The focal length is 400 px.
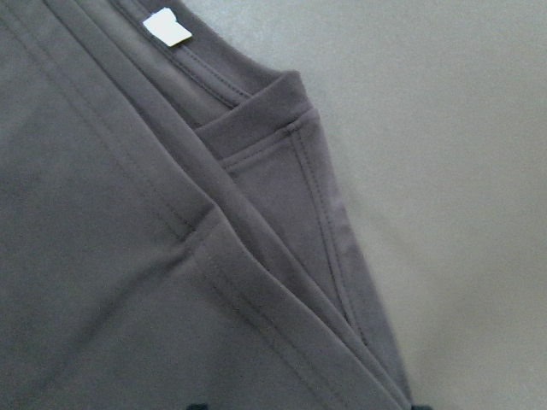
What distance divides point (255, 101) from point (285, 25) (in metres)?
0.039

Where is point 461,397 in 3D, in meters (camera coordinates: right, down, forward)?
(0.072, 0.075, 0.153)

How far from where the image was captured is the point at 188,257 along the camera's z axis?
0.161 meters

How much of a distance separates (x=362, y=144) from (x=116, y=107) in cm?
10.7

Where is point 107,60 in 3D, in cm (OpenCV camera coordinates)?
(-7.3, -6.3, 17.3)

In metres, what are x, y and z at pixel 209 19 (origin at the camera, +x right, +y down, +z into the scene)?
(-0.029, -0.083, 0.177)

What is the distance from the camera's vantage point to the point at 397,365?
154mm

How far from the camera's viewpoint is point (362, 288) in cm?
15.8

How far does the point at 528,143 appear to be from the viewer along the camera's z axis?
6.51 inches

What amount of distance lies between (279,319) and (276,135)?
0.075 m

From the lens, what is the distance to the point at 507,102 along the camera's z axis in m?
0.168

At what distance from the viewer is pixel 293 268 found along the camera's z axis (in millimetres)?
159

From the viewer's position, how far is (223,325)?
0.157 metres

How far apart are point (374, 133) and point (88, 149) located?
0.122 meters

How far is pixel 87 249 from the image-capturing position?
16.3cm

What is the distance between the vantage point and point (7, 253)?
6.42 inches

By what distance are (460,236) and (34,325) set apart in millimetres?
176

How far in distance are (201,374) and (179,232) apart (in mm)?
56
